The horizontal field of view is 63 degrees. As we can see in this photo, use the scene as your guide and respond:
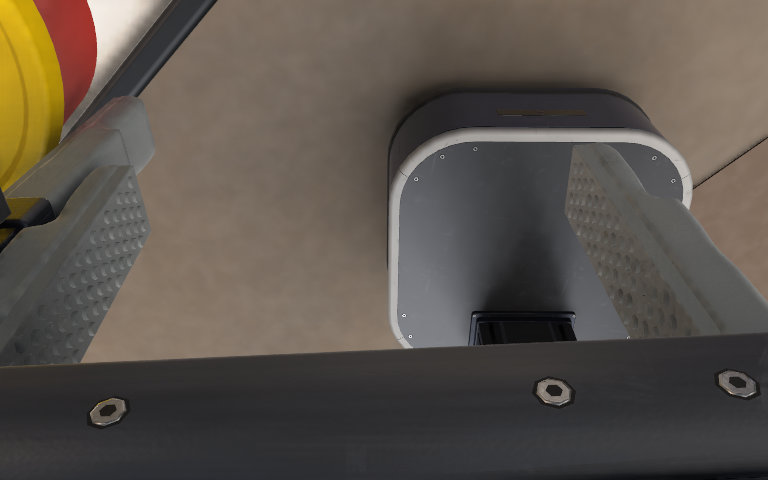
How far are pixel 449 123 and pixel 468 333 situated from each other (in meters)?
0.390

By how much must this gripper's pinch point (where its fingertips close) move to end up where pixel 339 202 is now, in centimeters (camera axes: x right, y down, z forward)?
(-8.3, -6.3, 111.4)

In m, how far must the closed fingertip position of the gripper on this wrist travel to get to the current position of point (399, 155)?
0.859

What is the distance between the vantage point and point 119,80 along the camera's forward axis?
0.346m

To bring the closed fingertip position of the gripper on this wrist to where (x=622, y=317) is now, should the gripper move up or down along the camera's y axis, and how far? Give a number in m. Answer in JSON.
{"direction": "down", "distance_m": 0.029}

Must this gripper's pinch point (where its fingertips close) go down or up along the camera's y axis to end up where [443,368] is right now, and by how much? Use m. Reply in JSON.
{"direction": "down", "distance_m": 0.029}

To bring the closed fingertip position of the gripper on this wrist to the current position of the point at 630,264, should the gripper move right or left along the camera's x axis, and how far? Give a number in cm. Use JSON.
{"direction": "right", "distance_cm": 5.6}

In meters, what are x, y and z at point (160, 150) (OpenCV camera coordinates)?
(-0.431, -0.173, 1.215)

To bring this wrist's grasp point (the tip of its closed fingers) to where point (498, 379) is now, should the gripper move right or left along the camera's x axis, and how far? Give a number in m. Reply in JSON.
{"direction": "right", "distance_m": 0.021}

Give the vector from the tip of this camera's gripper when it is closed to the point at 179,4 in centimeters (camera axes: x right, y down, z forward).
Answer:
(-9.8, -10.8, 16.1)

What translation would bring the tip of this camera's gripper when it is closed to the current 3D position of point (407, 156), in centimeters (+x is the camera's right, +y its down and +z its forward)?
(4.4, -11.6, 80.8)

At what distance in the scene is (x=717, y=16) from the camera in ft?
3.534

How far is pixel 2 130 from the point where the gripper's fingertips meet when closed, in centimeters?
9.4

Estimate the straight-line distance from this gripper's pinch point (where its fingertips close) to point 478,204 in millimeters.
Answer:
843

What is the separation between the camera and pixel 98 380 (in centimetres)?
7.6

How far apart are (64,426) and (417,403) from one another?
0.039 metres

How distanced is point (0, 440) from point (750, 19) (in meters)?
1.278

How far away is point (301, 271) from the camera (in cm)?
137.1

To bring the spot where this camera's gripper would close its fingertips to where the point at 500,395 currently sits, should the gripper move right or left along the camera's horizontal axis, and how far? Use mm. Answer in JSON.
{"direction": "right", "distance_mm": 21}

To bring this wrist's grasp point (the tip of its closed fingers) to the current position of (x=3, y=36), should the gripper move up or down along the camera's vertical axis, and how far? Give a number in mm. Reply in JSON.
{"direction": "up", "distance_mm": 36}
